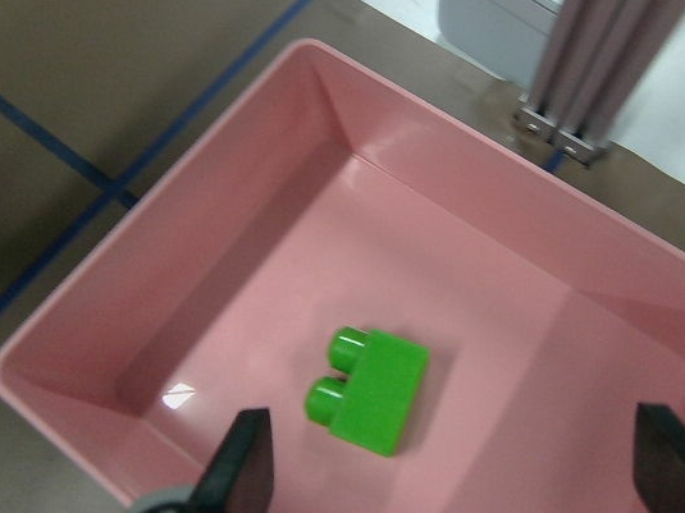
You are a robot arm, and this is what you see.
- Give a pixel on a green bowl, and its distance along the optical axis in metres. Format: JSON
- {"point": null, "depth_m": null}
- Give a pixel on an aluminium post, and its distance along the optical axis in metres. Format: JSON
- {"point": [634, 14], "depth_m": 0.301}
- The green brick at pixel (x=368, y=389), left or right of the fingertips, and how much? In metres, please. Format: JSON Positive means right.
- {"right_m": -0.034}
